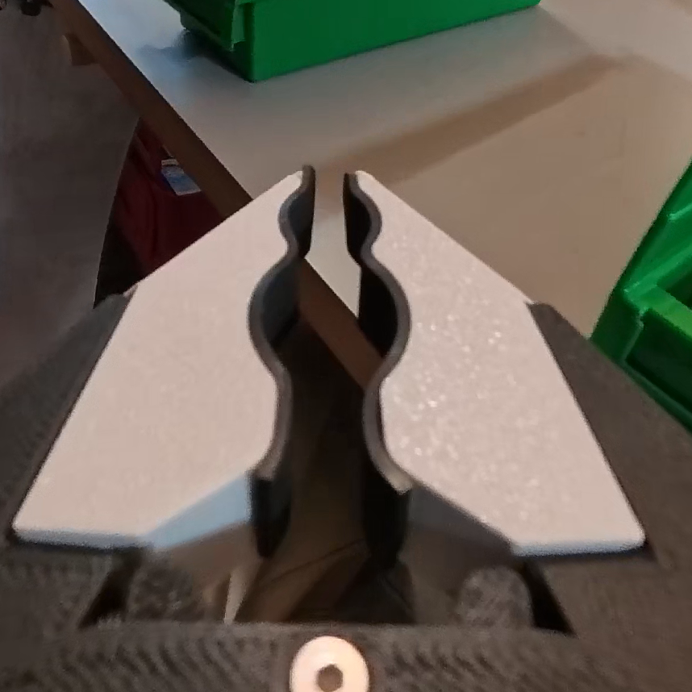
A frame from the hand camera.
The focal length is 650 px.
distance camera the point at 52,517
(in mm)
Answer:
69 mm, roughly.
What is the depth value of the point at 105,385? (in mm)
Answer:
The depth is 82 mm.
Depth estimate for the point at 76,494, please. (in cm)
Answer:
It's roughly 7 cm from the lens.
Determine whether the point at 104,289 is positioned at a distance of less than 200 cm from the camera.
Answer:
Yes
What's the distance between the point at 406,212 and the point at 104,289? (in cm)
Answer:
114 cm or so.
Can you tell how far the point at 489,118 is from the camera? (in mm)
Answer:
Depth: 350 mm.
